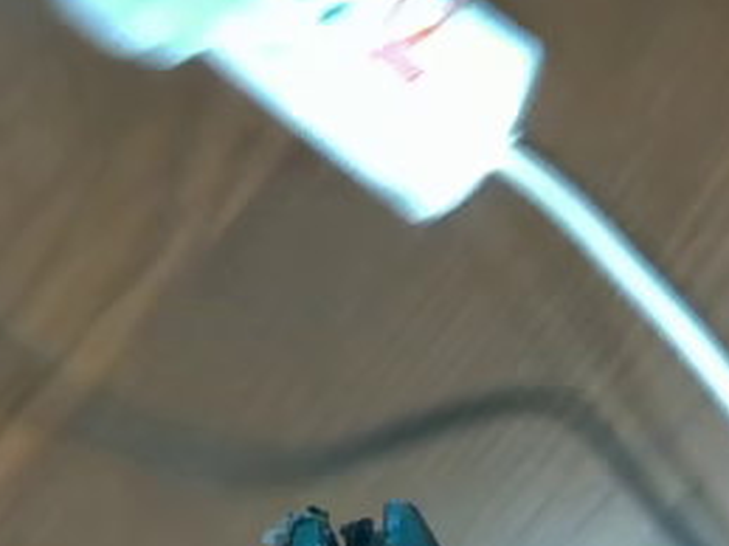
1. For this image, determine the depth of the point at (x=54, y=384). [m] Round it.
0.36 meters
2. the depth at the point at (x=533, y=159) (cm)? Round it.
31 centimeters
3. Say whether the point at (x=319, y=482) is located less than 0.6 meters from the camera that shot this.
yes
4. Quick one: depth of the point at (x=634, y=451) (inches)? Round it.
12 inches
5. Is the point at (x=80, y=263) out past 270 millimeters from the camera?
yes
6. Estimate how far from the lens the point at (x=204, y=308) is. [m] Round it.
0.34 meters
